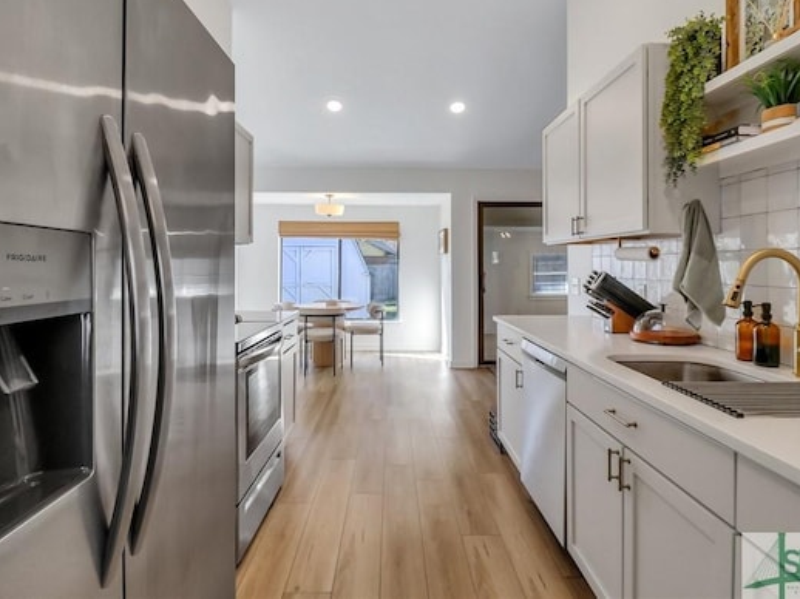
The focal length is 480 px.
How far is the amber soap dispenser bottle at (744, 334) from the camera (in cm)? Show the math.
Endpoints: (747, 299), (743, 361)
Actual size ≈ 20.3 cm
Apparent size = √((747 − 743)² + (361 − 299)²) = 62 px
Depth = focal length × actual size ÷ apparent size = 480 × 20.3 ÷ 62 = 157.2 cm
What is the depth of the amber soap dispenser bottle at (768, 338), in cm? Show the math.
Endpoints: (768, 302), (767, 367)
Actual size ≈ 19.9 cm
Apparent size = √((768 − 767)² + (367 − 302)²) = 65 px
Depth = focal length × actual size ÷ apparent size = 480 × 19.9 ÷ 65 = 147.0 cm
